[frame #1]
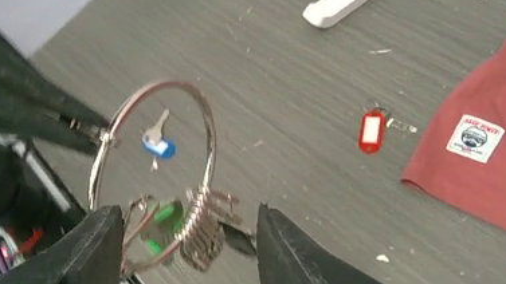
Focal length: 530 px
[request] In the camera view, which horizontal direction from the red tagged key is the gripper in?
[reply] Left.
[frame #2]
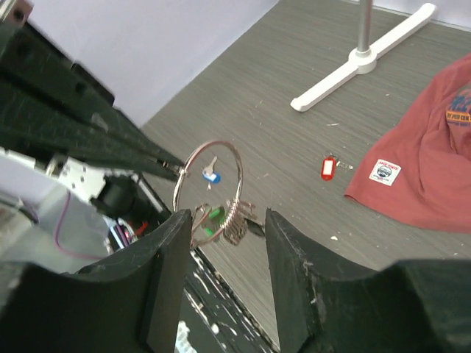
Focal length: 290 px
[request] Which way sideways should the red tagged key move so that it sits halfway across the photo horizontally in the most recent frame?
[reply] Left.
